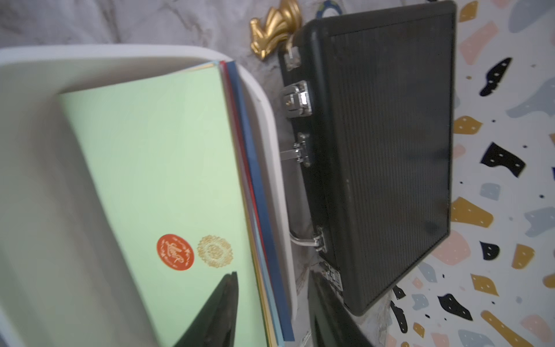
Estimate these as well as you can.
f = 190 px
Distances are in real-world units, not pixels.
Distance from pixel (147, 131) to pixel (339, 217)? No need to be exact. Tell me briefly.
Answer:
From pixel (339, 217) to pixel (147, 131) it is 17 centimetres.
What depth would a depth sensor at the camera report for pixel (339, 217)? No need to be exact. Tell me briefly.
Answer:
From the lens, pixel (339, 217) is about 19 centimetres away.
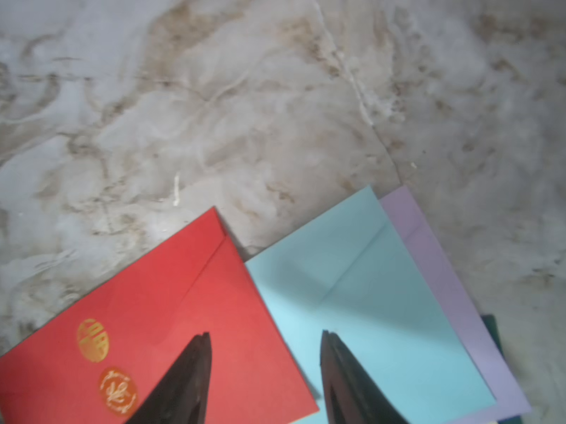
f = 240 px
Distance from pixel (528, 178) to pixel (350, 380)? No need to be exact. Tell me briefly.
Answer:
From pixel (350, 380) to pixel (528, 178) it is 11 centimetres.
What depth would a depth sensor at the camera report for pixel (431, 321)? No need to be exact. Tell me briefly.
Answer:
From the lens, pixel (431, 321) is about 12 centimetres away.
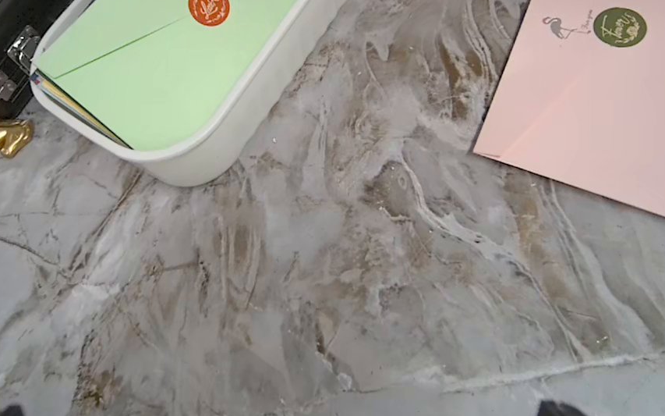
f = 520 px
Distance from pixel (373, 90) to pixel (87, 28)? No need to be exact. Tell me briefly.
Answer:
From pixel (87, 28) to pixel (373, 90) it is 19 centimetres.
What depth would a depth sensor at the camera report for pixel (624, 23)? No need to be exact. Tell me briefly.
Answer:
From the lens, pixel (624, 23) is about 35 centimetres away.
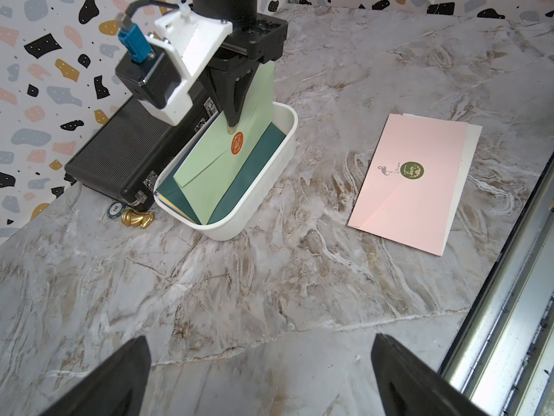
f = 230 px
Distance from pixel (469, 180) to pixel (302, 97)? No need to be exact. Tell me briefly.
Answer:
From pixel (302, 97) to pixel (469, 180) it is 32 centimetres.
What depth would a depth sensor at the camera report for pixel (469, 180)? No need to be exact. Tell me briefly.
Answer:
From the lens, pixel (469, 180) is about 34 centimetres away.
